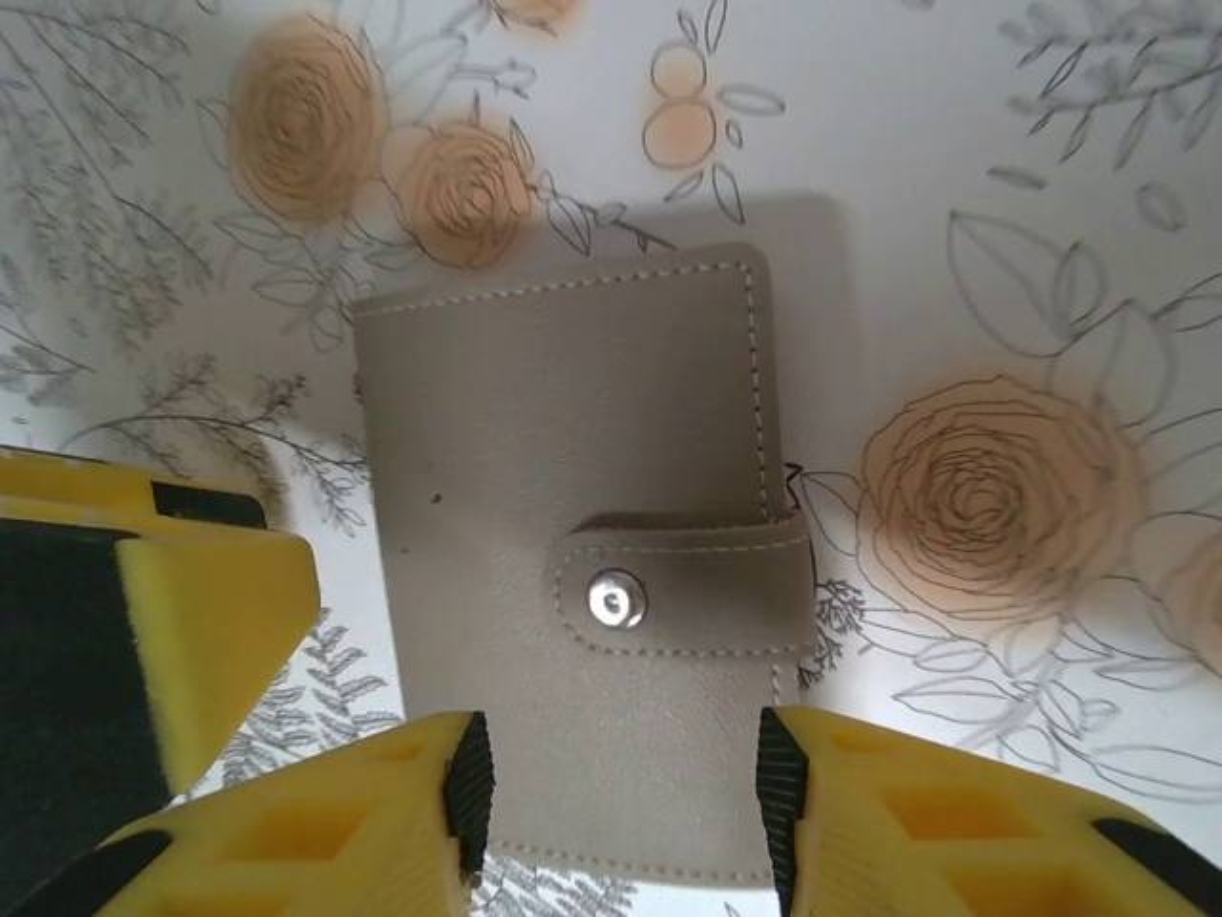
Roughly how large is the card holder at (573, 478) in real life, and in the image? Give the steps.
Actual size ≈ 10.6 cm
Edges: (554, 282), (645, 875)
Apparent size = √((645 - 554)² + (875 - 282)²) = 600 px
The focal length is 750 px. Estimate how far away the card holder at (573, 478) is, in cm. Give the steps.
Distance = focal length · actual size / apparent size = 750 · 10.6 / 600 = 13.2 cm
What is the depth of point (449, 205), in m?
0.14
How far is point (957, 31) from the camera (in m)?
0.11
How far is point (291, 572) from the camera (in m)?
0.12
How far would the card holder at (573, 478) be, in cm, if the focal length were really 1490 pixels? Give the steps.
Distance = focal length · actual size / apparent size = 1490 · 10.6 / 600 = 26.3 cm
